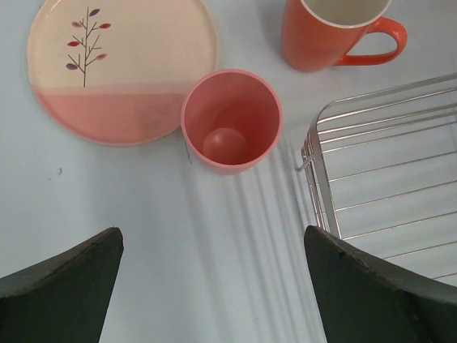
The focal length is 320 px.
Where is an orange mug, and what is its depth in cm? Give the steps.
Position in the image: (322, 30)
Opposite edges: (282, 36), (407, 36)
Apparent span = 407 - 282 = 125 px
Actual span ≈ 11.0 cm
Depth = focal length × actual span / apparent span = 320 × 11.0 / 125 = 28.2 cm
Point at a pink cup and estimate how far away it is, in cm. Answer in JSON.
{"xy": [232, 115], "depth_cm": 31.5}
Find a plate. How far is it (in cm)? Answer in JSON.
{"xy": [114, 65], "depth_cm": 34.7}
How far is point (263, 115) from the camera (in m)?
0.275
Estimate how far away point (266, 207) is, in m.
0.342
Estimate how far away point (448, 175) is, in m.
0.348
